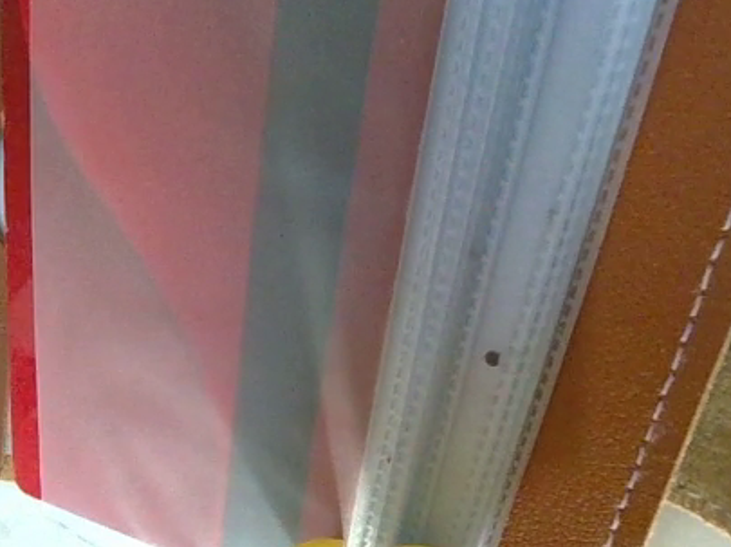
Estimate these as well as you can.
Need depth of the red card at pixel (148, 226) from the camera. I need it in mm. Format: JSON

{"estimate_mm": 86}

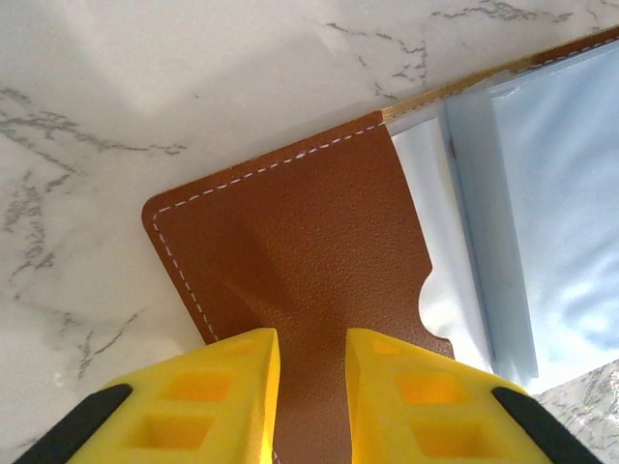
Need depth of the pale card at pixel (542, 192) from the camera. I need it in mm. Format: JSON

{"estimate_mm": 100}

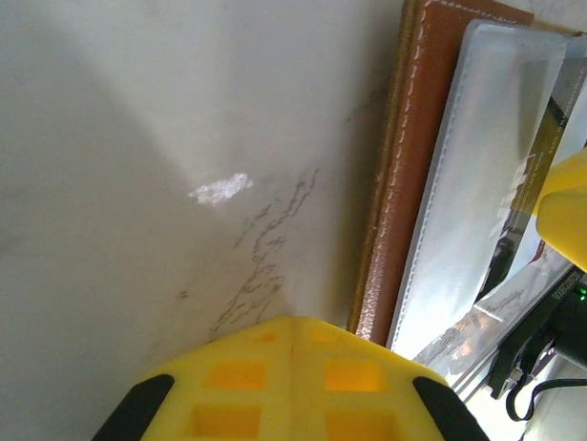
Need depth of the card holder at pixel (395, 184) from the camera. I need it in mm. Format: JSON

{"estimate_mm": 79}

